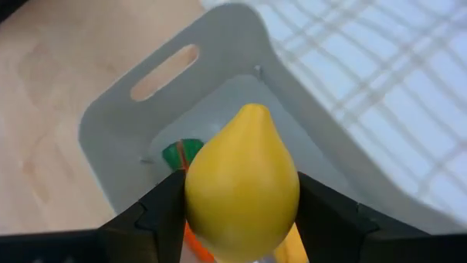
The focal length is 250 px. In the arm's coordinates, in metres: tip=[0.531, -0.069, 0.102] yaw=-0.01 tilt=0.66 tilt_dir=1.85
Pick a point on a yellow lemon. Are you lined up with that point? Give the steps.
Yellow lemon: pixel (242, 186)
Where the gripper would land if it went straight down: (245, 185)
Gap right in the picture ≈ 0.004 m
Gap up in the picture ≈ -0.004 m
Picture right, in the arm's axes = (cos(yaw), sin(yaw)) = (cos(-0.01), sin(-0.01)) = (1.000, -0.010)
Picture up, in the arm's axes = (-sin(yaw), cos(yaw)) = (0.010, 1.000)
Move = gap right × picture right + gap up × picture up = 0.004 × (1.000, -0.010) + (-0.004) × (0.010, 1.000) = (0.004, -0.004) m
Target = tip + move = (0.531, -0.069) + (0.004, -0.004) = (0.535, -0.073) m
Length of the move = √(0.004² + (-0.004)²) = 0.006 m
Lined up (within 0.02 m)? 0.006 < 0.02, so yes
